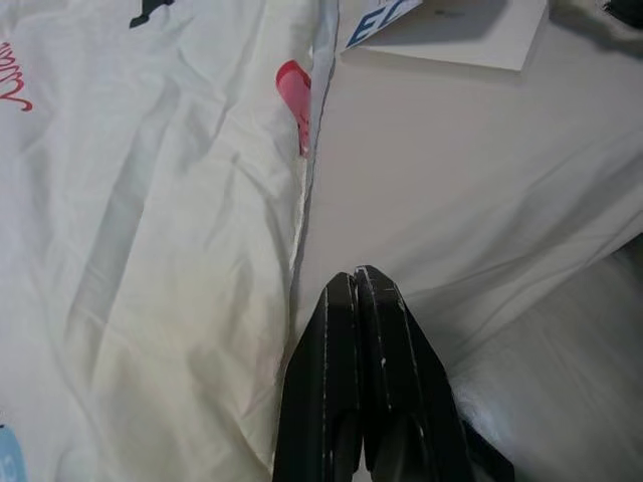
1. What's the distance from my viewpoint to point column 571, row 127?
27.0 centimeters
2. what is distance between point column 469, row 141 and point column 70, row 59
30.7 centimeters
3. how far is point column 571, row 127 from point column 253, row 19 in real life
23.5 centimeters
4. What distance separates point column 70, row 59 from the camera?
31.8 centimeters
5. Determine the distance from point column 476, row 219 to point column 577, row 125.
9.3 centimeters
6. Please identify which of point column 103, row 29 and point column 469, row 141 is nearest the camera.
Point column 469, row 141
